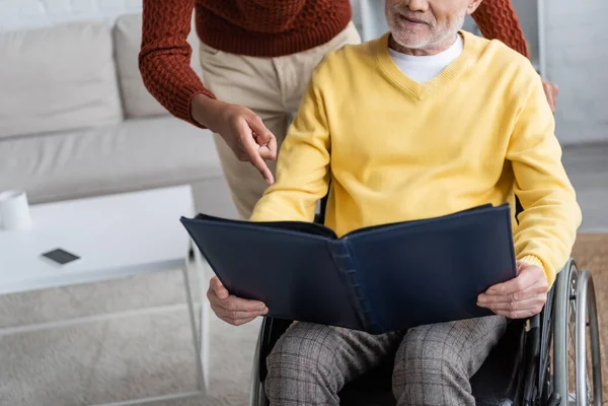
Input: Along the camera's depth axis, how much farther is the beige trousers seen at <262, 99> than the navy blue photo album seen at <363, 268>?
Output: Something like 0.73 m.
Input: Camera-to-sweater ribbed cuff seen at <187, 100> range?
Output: 2.90 m, roughly.
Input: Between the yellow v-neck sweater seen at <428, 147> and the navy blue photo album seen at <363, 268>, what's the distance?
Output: I'd say 0.46 m.
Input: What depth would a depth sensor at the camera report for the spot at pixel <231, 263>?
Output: I'd say 2.53 m.
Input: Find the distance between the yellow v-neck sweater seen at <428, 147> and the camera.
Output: Roughly 2.79 m.
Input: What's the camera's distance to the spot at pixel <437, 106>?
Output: That's 2.80 m.
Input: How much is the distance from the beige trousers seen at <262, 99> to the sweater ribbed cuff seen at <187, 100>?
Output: I get 0.29 m.
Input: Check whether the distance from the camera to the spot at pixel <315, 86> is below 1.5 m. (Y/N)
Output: N
